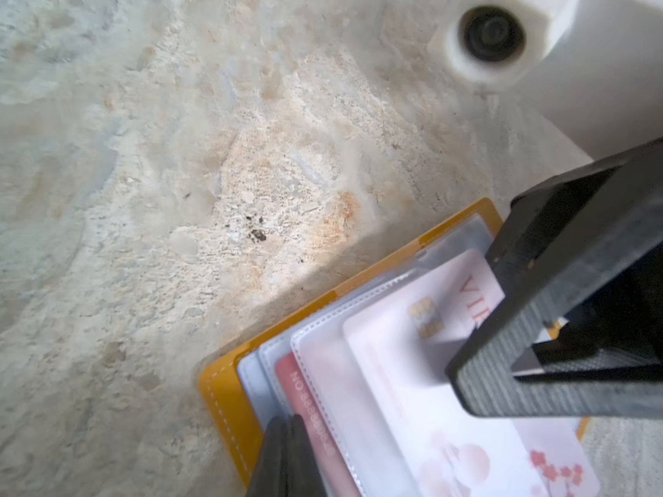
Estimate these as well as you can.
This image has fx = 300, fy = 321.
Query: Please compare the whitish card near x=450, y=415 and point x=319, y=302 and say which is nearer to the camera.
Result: whitish card near x=450, y=415
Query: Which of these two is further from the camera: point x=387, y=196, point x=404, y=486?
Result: point x=387, y=196
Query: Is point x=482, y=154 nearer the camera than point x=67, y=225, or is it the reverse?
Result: point x=67, y=225
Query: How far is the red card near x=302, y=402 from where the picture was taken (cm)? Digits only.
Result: 9.2
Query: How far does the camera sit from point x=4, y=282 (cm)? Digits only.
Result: 7.2
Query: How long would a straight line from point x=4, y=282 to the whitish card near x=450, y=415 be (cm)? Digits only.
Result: 13.7
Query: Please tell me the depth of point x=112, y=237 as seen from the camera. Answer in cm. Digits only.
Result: 8.9
